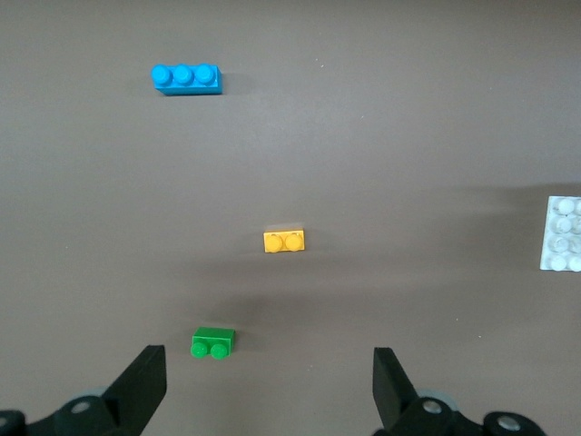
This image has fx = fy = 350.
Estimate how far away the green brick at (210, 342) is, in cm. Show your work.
Actual size ≈ 6.5 cm
Opposite edges: (192, 341), (233, 344)
Size in pixels = √((233 − 192)² + (344 − 341)²) = 41 px
Distance = focal length × actual size / size in pixels = 350 × 6.5 / 41 = 55.5 cm
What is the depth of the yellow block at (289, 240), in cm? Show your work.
Actual size ≈ 6.1 cm
Opposite edges: (264, 242), (304, 239)
Size in pixels = √((304 − 264)² + (242 − 239)²) = 40 px
Distance = focal length × actual size / size in pixels = 350 × 6.1 / 40 = 53.4 cm
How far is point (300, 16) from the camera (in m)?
0.543
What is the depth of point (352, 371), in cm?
61.7
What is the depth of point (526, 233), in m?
0.591
